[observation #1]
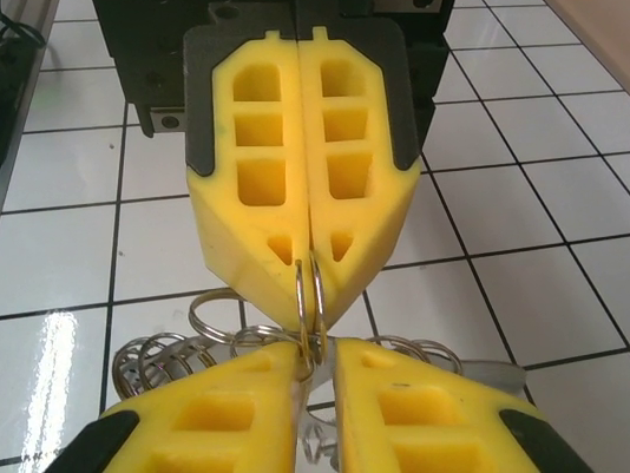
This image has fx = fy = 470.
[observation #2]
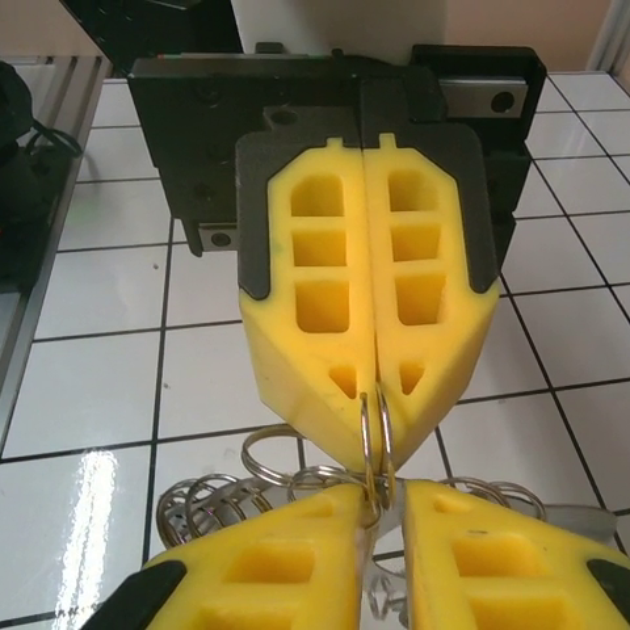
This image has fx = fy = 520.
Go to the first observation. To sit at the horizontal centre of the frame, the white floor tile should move right.
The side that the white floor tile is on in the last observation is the left.
